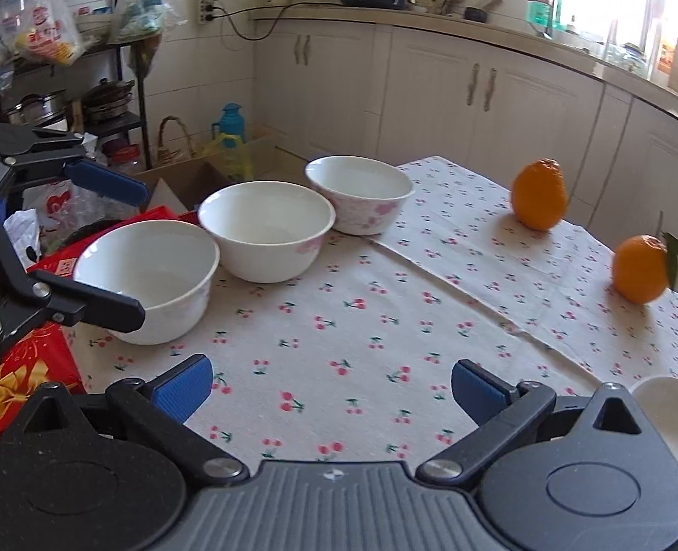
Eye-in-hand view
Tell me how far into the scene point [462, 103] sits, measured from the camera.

~42.3 inches

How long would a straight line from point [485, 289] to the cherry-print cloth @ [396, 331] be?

~4.5 inches

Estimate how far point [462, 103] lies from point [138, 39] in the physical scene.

~43.2 inches

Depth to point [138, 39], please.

~36.1 inches

